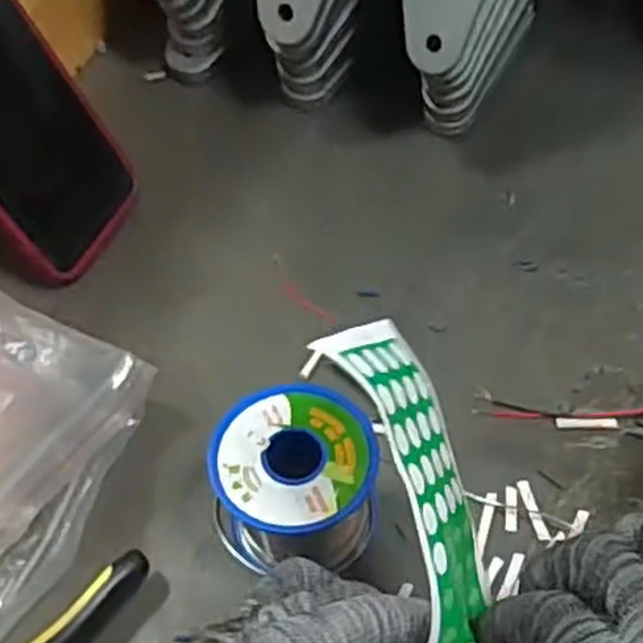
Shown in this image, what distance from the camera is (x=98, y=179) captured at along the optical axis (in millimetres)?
491

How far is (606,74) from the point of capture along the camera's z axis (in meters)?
0.551

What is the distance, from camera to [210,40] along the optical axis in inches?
22.29

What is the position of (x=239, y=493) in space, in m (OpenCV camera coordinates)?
(-0.031, 0.068, 0.335)

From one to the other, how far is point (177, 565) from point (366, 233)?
214 millimetres

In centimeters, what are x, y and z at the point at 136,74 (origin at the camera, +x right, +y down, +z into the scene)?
(-10.6, -14.1, 57.3)

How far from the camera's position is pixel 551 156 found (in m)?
0.516

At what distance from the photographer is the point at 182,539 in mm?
392

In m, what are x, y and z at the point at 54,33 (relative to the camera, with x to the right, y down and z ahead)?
(-0.143, -0.153, 0.545)

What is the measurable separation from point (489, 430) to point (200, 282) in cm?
17.3

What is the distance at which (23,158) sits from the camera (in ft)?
1.497

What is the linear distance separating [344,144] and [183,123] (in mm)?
94

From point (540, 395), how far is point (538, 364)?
0.019m

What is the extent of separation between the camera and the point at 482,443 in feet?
1.346

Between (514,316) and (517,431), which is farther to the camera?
(514,316)

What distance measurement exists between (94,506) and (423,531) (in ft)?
0.645

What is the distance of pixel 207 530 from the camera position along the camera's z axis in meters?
0.395

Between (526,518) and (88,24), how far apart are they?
0.392 metres

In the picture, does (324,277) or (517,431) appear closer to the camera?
(517,431)

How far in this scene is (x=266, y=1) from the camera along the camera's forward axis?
0.495 meters
